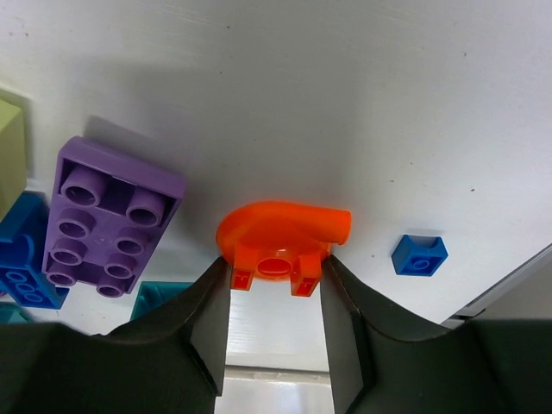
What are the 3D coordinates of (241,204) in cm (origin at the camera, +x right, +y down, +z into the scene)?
(-1.4, -0.2, 12.1)

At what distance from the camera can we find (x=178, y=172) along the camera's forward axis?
110 mm

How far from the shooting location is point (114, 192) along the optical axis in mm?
94

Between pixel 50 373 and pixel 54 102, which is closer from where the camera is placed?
pixel 50 373

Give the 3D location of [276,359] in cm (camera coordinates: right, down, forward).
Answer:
(-0.4, 10.5, 24.0)

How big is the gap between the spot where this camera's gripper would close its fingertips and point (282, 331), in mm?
76

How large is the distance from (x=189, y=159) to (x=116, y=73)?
0.031 m

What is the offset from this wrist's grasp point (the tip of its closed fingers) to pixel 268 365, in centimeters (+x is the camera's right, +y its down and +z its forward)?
(-0.7, 9.2, 10.0)

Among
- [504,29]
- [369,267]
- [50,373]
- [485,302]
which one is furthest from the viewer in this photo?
[485,302]

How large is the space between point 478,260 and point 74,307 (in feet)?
0.667

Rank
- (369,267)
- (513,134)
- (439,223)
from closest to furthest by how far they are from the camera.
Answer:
(513,134), (439,223), (369,267)

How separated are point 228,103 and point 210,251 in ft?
0.232

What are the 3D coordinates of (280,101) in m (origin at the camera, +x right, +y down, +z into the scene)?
(0.000, -0.029, 0.091)

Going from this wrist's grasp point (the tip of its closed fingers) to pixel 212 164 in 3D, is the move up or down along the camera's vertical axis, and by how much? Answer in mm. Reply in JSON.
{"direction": "up", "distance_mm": 36}

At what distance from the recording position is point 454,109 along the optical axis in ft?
0.305

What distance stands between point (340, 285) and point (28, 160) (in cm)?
10.4

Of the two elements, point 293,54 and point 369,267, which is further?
point 369,267

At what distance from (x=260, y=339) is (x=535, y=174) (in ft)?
0.557

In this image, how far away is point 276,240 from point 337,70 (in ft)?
0.205

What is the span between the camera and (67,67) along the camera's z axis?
0.083m

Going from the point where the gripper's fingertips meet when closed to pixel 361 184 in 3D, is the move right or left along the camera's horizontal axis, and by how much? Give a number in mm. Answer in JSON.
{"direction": "right", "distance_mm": 29}

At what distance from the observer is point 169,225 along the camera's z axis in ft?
0.425

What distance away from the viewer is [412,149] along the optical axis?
10.3 centimetres

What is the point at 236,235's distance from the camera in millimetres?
125

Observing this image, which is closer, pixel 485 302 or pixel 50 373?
pixel 50 373

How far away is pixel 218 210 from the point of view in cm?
12.3

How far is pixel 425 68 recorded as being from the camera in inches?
3.31
